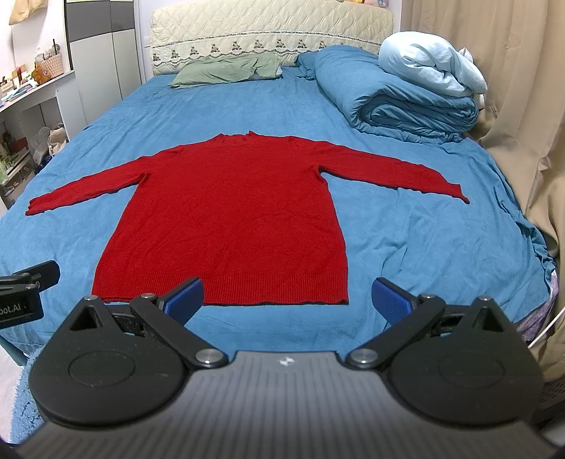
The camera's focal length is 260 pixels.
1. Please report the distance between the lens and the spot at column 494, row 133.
644mm
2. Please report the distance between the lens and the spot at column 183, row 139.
759mm
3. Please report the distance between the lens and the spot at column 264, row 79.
1339mm
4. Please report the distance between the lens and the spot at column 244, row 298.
336mm
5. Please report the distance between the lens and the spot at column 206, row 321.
310mm
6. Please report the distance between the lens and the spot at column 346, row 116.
785mm
